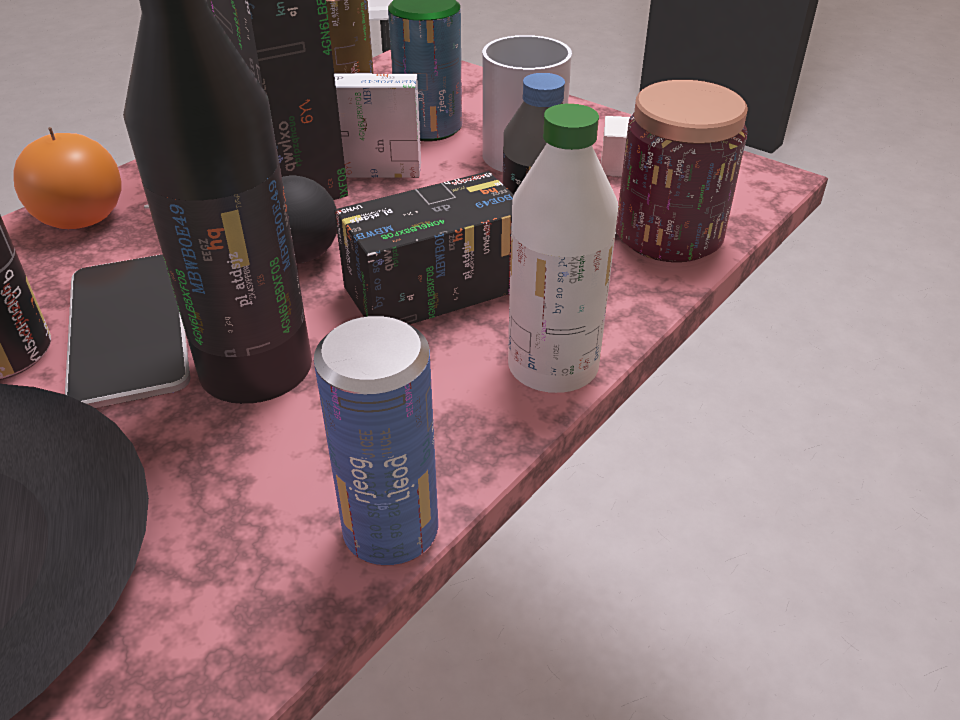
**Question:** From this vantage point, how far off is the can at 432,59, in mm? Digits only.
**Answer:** 780

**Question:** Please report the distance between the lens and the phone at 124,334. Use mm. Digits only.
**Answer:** 598

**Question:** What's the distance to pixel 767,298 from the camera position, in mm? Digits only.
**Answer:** 1867

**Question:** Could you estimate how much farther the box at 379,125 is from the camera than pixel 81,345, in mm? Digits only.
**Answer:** 159

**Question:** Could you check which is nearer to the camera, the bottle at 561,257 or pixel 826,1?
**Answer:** bottle at 561,257

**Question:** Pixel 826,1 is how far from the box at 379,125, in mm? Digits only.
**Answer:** 3157

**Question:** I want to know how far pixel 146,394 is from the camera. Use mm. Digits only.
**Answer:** 558

